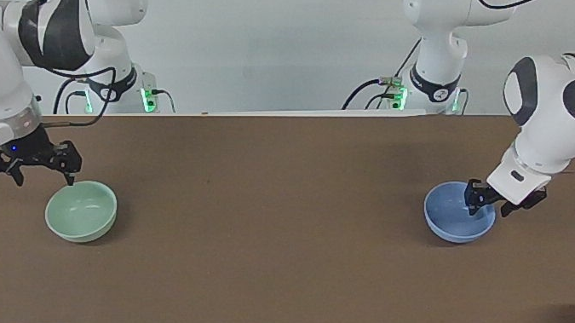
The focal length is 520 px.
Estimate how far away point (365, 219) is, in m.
1.081
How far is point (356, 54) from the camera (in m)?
1.865
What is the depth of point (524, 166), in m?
0.825
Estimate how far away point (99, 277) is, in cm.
99.0
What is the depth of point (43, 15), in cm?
75.6
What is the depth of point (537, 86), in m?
0.780
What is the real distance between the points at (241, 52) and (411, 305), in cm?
120.8
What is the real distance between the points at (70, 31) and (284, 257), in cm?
53.8
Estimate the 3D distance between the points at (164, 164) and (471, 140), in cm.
70.2
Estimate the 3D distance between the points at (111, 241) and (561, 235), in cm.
91.0
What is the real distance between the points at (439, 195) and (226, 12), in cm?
102.5
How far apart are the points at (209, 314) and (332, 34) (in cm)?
121.7
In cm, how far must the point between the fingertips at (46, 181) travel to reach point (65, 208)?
8.8
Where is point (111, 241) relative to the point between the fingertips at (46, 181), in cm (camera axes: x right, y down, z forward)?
10.2, 11.4, 5.9
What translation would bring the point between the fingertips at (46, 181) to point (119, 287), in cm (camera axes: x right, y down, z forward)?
13.7, 19.8, 0.0
